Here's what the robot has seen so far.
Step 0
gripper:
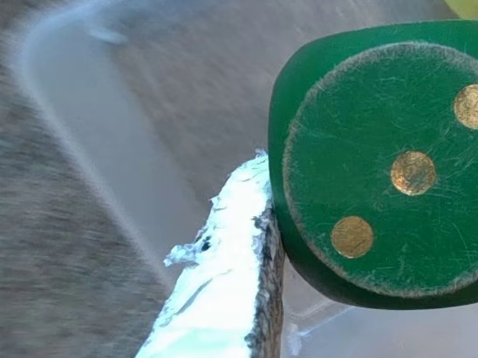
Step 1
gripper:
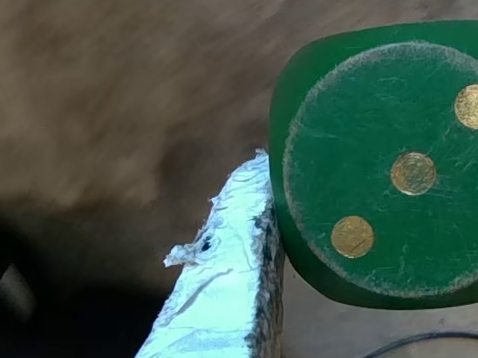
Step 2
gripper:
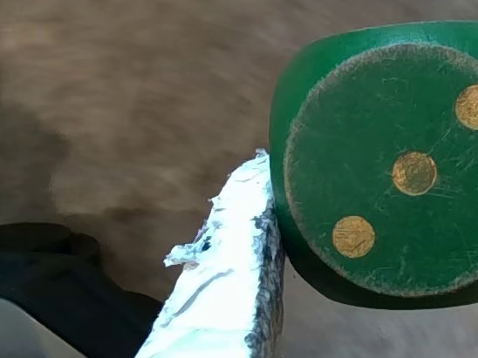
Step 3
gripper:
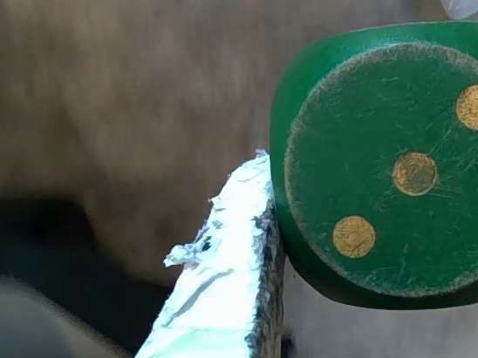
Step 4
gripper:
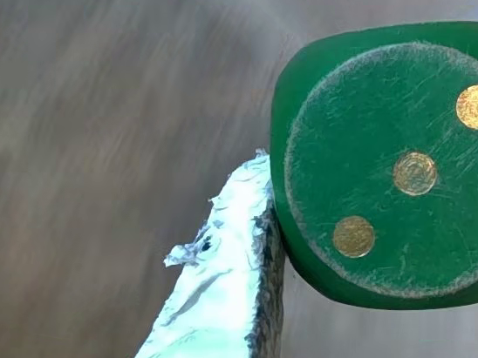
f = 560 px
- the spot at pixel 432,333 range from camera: 18.5 in
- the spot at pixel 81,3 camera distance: 14.6 in
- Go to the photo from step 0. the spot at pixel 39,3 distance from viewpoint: 9.0 in
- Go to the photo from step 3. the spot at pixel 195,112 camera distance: 23.3 in
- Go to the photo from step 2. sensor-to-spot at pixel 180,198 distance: 23.7 in
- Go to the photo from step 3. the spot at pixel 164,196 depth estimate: 24.3 in
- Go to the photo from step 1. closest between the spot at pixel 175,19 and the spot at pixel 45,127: The spot at pixel 175,19
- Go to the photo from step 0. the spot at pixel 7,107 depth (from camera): 9.4 in
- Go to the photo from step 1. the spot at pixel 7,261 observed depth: 22.0 in
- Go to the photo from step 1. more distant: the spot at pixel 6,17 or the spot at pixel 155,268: The spot at pixel 155,268
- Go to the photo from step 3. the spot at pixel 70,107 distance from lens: 24.5 in
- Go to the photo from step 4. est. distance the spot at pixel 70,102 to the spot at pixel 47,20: 2.0 in
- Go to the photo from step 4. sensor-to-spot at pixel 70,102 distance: 15.7 in
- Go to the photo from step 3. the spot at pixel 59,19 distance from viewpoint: 23.8 in
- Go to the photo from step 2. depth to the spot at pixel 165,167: 23.6 in
